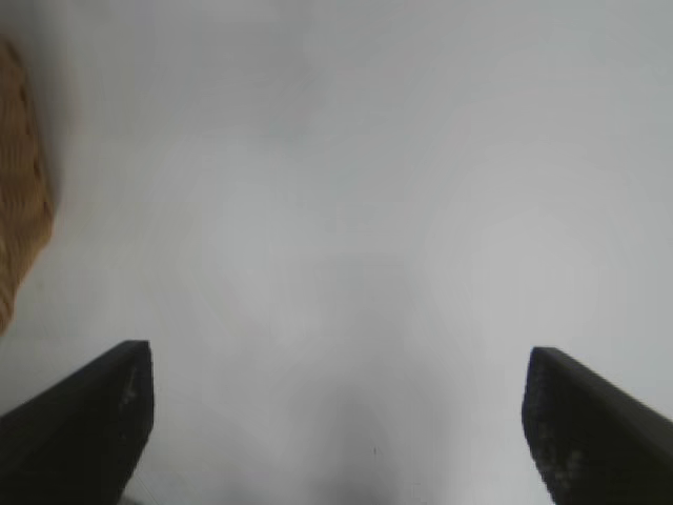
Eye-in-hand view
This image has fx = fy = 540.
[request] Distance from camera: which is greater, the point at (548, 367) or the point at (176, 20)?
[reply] point at (176, 20)
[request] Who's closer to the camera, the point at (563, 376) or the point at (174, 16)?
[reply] point at (563, 376)
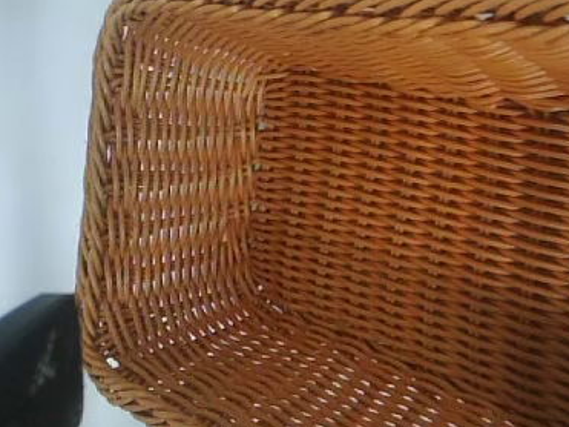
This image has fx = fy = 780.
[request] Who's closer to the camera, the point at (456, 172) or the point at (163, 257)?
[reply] point at (456, 172)
